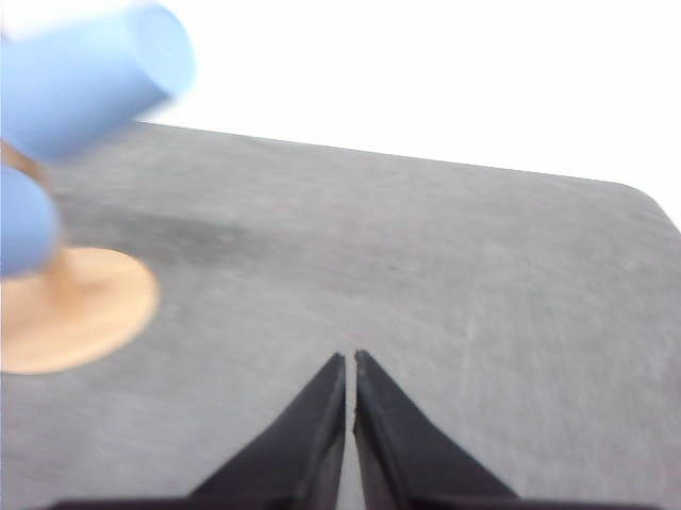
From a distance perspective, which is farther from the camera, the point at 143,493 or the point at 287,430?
the point at 143,493

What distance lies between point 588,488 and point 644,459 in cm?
5.8

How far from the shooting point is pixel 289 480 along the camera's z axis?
7.0 cm

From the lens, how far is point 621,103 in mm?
666

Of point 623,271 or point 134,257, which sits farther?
point 623,271

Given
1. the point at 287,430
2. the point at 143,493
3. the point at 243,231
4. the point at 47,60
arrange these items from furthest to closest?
the point at 243,231 > the point at 143,493 > the point at 47,60 > the point at 287,430

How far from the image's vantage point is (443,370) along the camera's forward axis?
40.7 cm

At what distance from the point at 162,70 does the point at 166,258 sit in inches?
9.95

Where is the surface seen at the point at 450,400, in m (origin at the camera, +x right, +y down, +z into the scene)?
(0.080, 0.116, 0.382)

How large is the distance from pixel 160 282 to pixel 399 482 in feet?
1.434

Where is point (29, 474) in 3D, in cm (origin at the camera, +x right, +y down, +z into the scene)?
(-20.3, 14.0, 30.4)

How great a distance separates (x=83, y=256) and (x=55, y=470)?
21.8 centimetres

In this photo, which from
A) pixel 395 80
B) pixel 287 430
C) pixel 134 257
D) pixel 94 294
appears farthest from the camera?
pixel 395 80

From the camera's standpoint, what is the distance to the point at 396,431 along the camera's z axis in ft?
0.276

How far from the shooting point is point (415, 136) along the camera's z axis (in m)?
0.727

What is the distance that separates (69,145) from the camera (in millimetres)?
298

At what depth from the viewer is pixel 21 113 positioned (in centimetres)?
27.8

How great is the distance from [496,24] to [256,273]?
44.9 cm

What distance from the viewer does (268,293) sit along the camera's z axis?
0.464m

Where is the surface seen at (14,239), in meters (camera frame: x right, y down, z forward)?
(-0.207, -0.009, 0.298)

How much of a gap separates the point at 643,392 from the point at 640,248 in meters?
0.249

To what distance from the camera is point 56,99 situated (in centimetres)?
27.4

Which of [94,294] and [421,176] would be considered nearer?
[94,294]
